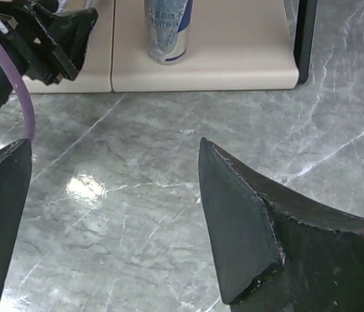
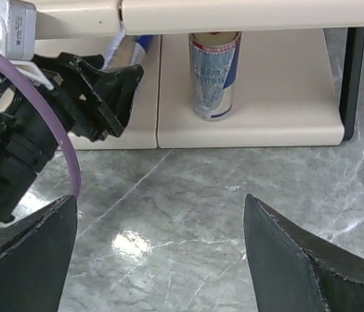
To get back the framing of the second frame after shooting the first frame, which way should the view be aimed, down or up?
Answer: up
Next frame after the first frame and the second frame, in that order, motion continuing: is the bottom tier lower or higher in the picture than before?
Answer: lower
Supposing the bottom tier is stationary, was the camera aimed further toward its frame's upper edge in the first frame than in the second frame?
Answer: no
